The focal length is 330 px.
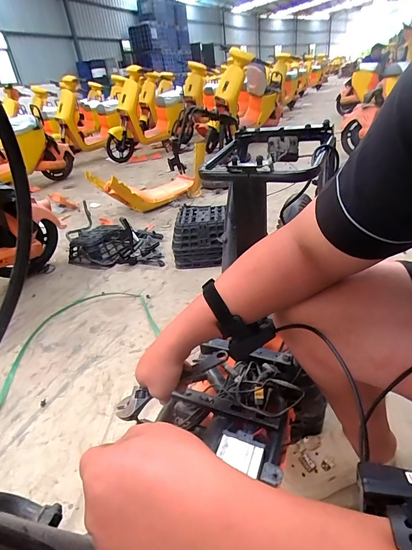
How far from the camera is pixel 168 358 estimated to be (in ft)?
1.514

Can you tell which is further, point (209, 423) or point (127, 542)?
point (209, 423)

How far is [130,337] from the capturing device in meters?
1.172

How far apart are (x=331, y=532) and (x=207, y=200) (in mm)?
2388

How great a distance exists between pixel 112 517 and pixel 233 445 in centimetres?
34.7

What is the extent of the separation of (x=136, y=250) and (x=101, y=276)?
0.235 m

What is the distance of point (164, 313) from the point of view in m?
1.277

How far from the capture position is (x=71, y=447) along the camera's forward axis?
836 millimetres

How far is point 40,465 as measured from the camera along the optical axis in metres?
0.804

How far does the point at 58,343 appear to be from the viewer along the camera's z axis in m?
1.185

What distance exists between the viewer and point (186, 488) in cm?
18.4

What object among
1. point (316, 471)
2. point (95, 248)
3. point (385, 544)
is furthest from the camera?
point (95, 248)

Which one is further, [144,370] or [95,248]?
[95,248]

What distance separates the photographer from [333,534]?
15.0 cm

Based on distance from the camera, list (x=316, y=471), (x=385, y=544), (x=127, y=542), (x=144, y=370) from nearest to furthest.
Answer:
(x=385, y=544) → (x=127, y=542) → (x=144, y=370) → (x=316, y=471)

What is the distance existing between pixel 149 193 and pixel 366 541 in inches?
95.31

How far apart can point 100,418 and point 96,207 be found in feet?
6.003

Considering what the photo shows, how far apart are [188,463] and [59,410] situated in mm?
887

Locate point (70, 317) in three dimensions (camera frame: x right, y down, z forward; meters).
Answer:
(-0.542, 0.169, 1.319)

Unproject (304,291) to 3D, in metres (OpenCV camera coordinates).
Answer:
(0.126, 0.021, 0.421)

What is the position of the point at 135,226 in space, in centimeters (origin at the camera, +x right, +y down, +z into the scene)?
(-43.3, -29.8, 203.4)

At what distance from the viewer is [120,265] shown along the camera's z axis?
1630mm

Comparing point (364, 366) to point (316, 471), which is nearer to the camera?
point (364, 366)
